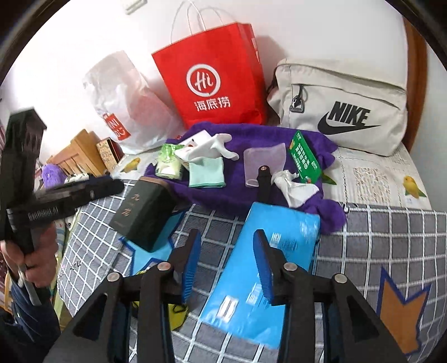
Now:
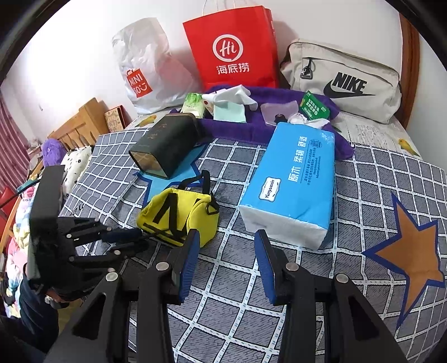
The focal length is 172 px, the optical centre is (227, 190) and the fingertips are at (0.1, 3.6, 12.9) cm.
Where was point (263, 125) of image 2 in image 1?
[239, 197]
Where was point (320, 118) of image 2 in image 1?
[309, 182]
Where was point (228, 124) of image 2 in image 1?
[201, 194]
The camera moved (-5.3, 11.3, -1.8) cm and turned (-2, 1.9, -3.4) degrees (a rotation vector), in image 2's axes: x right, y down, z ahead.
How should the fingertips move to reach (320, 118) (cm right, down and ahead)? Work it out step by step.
In image 1: (309, 182)
Lens distortion: too large to triangulate
Estimated depth ~ 24.6 cm
Right of the camera ~ 16.1 cm
Down from the camera ~ -12.3 cm
From the fingertips = (right, down, depth) - fingertips = (16.1, -12.3, 24.6) - (0.1, 3.6, 12.9) = (16.0, -15.9, 11.7) cm
If I closed now, would that point be between the fingertips? no
